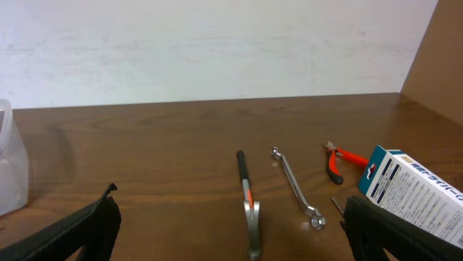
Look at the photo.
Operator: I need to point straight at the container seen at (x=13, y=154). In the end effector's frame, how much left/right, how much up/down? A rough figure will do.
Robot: left: 304mm, down: 96mm
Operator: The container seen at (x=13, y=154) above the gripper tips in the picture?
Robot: yes
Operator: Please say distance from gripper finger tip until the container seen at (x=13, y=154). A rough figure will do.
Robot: 381mm
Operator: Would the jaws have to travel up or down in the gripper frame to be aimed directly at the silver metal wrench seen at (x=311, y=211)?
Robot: down
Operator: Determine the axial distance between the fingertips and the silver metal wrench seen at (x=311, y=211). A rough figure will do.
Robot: 157mm
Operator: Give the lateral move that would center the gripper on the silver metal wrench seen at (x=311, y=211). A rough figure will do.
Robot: right: 103mm
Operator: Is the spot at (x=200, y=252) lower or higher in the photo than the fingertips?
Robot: lower
